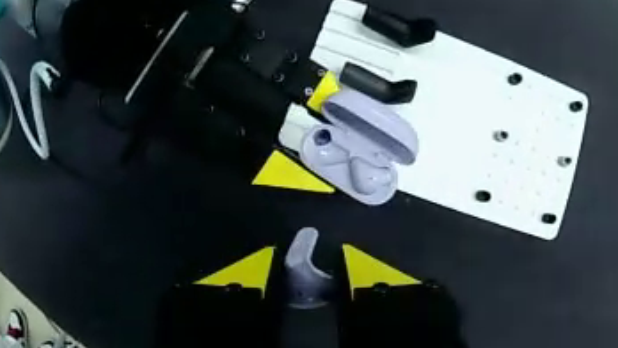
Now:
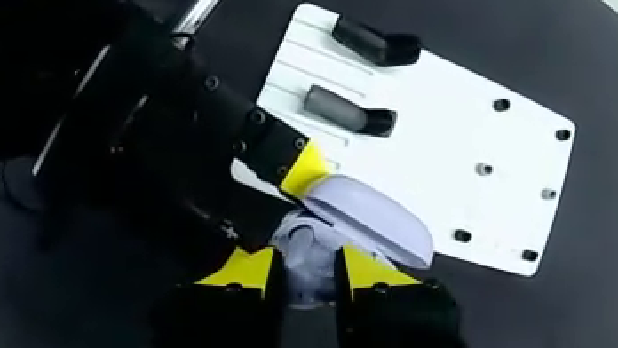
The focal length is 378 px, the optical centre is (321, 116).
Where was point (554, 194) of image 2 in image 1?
[570, 161]
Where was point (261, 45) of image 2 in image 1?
[304, 32]
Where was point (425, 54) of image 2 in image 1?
[440, 34]
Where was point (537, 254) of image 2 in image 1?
[556, 218]
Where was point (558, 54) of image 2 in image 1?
[569, 34]
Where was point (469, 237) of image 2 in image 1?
[489, 197]
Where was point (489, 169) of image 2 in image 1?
[505, 135]
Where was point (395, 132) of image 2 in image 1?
[415, 96]
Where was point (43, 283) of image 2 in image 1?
[106, 242]
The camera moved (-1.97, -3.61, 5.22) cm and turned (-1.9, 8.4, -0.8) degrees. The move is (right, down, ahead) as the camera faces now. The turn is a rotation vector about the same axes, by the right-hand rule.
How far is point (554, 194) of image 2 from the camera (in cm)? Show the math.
In image 1: (570, 161)
Lens distortion: too large to triangulate
Depth ≈ 30.3 cm
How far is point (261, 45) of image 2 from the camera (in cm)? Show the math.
In image 1: (304, 32)
Lens distortion: small
Without the rotation = (304, 32) rotated by (1.9, -8.4, 0.8) degrees = (249, 17)
Disparity in y = 17 − 45 = -28 px
Pixels from centre = 17 − 116 = -99 px
Depth = (focal length × move down − pixels from centre × move ahead) ÷ disparity = (378 × (-3.61) − (-99) × 5.22) ÷ (-28) = (-1364.58 − (-516.78)) ÷ (-28) = -847.8 ÷ (-28) = 30.3 cm
